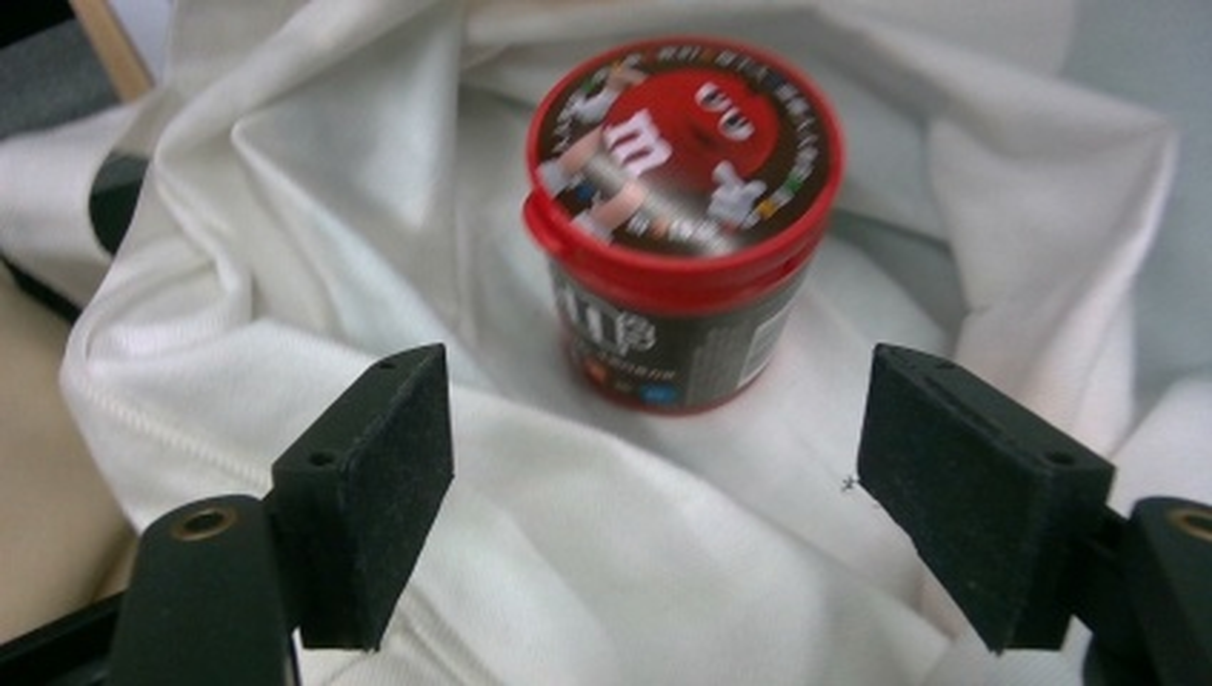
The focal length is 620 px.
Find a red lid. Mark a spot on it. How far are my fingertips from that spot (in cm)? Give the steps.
Where the fingertips would meet: pixel (654, 378), depth: about 11.2 cm
Red lid: pixel (684, 147), depth: about 12.0 cm
Forward = object depth - fingertip depth = 12.0 - 11.2 = 0.8 cm
Right of the fingertips: about 0.7 cm
Down from the fingertips: about -4.4 cm
Distance = sqrt(forward^2 + right^2 + down^2) = sqrt(0.8^2 + 0.7^2 + (-4.4)^2) = 4.5 cm
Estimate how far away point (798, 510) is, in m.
0.157
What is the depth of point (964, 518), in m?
0.074
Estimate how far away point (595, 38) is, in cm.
19.5
